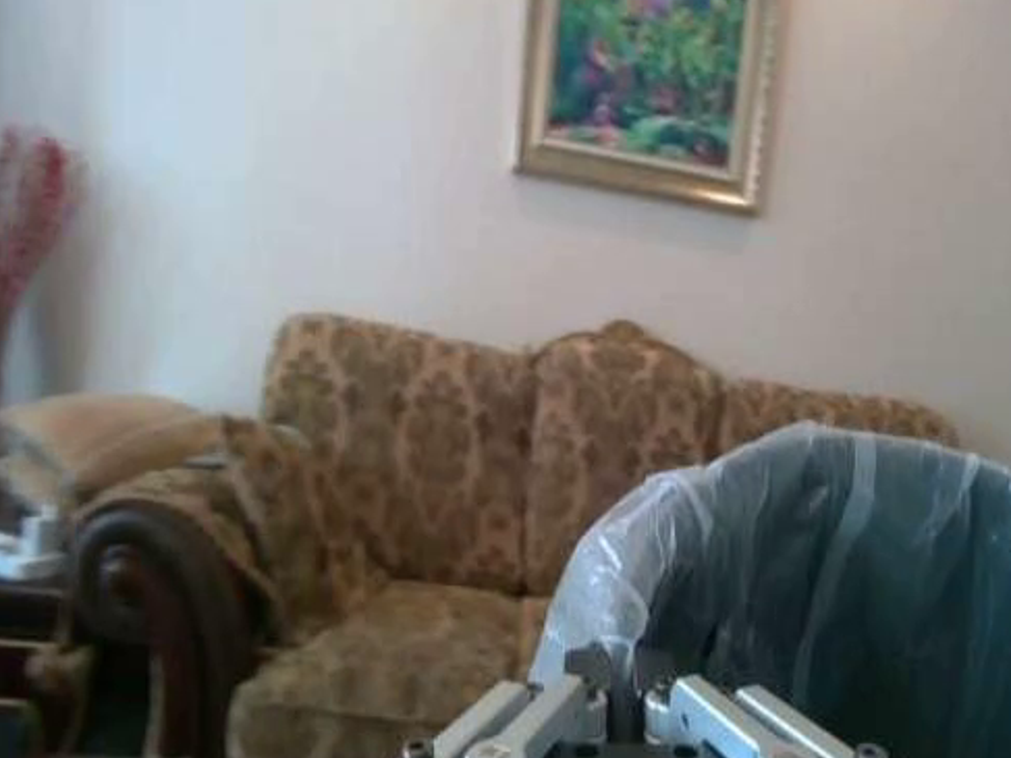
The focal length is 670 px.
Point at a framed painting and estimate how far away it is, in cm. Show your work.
Pixel: (648, 30)
Endpoints: (527, 59), (771, 77)
Span in pixels = sqrt((771 - 527)^2 + (77 - 59)^2) = 245 px
Actual span ≈ 77.8 cm
Depth = focal length * actual span / span in pixels = 670 * 77.8 / 245 = 212.8 cm
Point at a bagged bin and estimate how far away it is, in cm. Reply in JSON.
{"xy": [958, 617], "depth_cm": 27.1}
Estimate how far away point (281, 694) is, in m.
1.21
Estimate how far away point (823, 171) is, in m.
2.22
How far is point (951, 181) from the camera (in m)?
2.26
